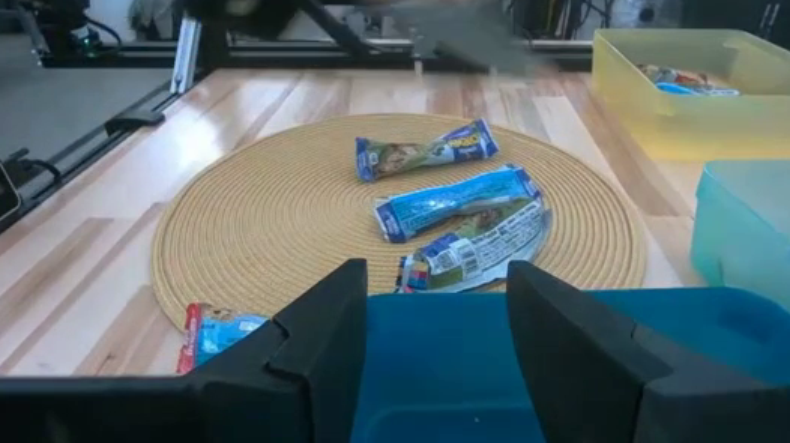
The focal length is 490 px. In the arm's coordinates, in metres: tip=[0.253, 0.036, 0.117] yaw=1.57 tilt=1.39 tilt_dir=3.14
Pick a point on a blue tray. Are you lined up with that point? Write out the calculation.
Blue tray: pixel (445, 409)
Going straight down, the gripper lands: below the image
Error right in the image ≈ 0.016 m
Error up in the image ≈ 0.063 m
Image right, in the arm's axes = (cos(yaw), sin(yaw)) = (cos(1.57), sin(1.57)) = (0.001, 1.000)
Image up, in the arm's axes = (-sin(yaw), cos(yaw)) = (-1.000, 0.001)
Move = error right × image right + error up × image up = 0.016 × (0.001, 1.000) + 0.063 × (-1.000, 0.001) = (-0.063, 0.016) m
Target = tip + move = (0.253, 0.036) + (-0.063, 0.016) = (0.190, 0.052) m
Length of the move = √((-0.063)² + 0.016²) = 0.065 m
Lined up (within 0.02 m)? 0.065 ≥ 0.02, so no
